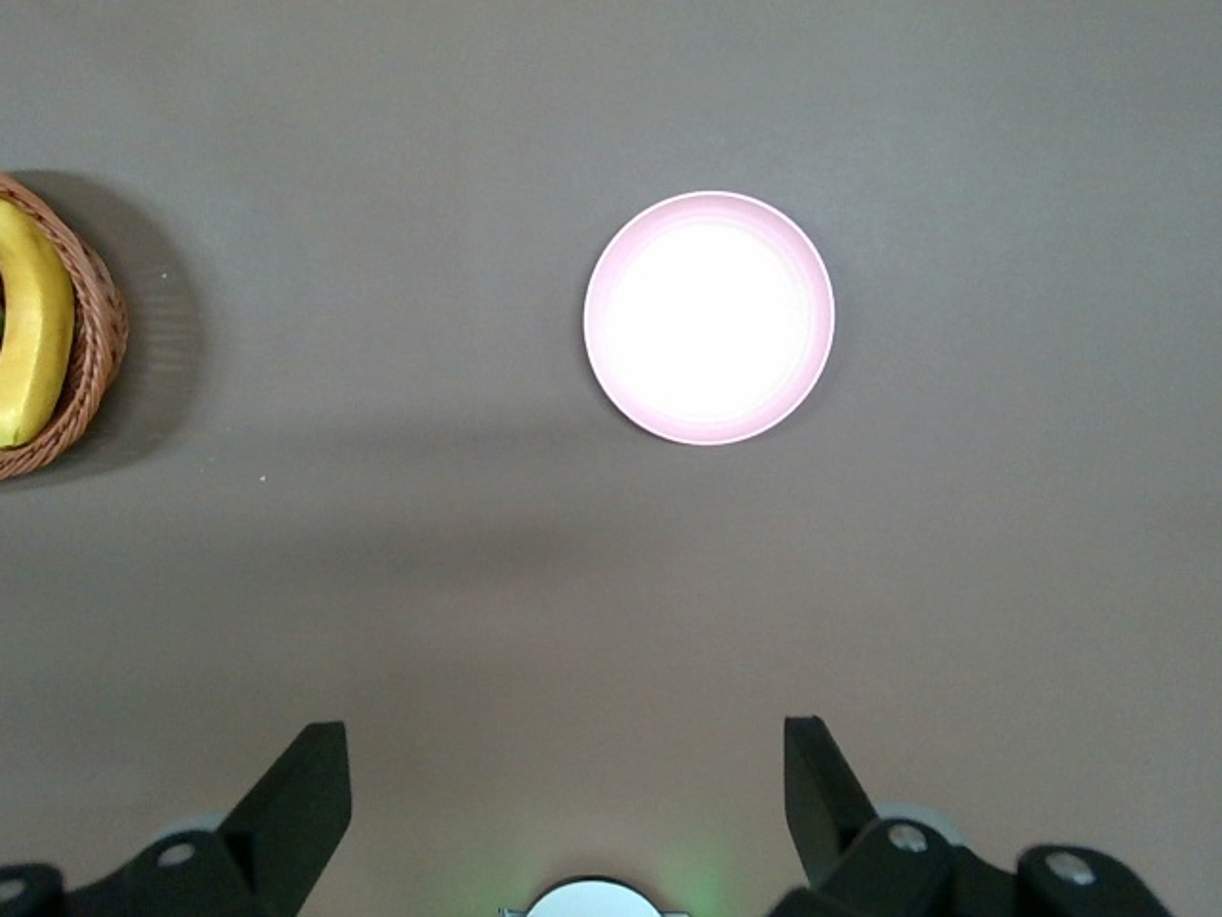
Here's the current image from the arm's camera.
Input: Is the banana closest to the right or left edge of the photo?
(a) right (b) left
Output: (b) left
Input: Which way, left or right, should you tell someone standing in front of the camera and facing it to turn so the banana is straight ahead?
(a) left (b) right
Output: (b) right
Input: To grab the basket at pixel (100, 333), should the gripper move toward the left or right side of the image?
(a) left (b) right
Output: (a) left
